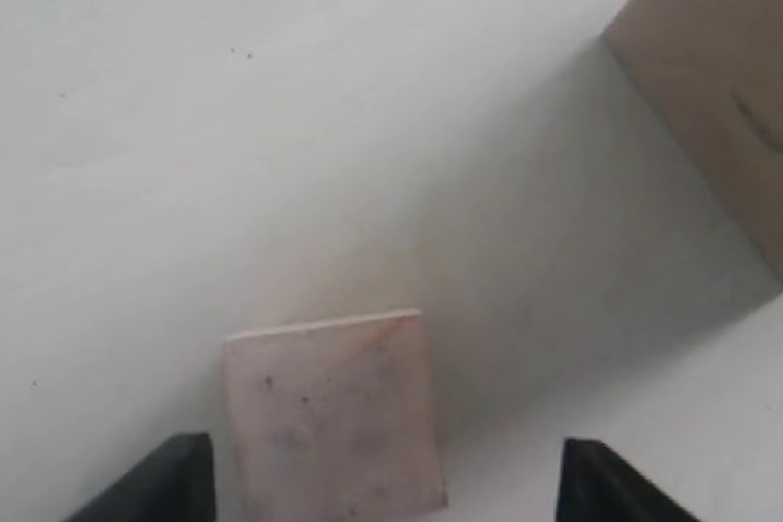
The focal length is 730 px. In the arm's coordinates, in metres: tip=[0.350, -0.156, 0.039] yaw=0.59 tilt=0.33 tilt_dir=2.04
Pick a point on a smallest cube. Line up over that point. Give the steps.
Smallest cube: pixel (331, 396)
Spot straight below the gripper: (389, 455)
Offset right in the image ≈ -0.012 m
Offset up in the image ≈ 0.011 m
Image right, in the arm's axes = (cos(yaw), sin(yaw)) = (cos(0.59), sin(0.59)) = (0.831, 0.556)
Image up, in the arm's axes = (-sin(yaw), cos(yaw)) = (-0.556, 0.831)
Move = offset right · image right + offset up · image up = -0.012 · (0.831, 0.556) + 0.011 · (-0.556, 0.831) = (-0.016, 0.002) m
New position = tip + move = (0.350, -0.156) + (-0.016, 0.002) = (0.334, -0.154) m
Length of the move = √((-0.016)² + 0.002²) = 0.016 m
Lined up before moving (within 0.02 m)? 0.016 < 0.02, so yes
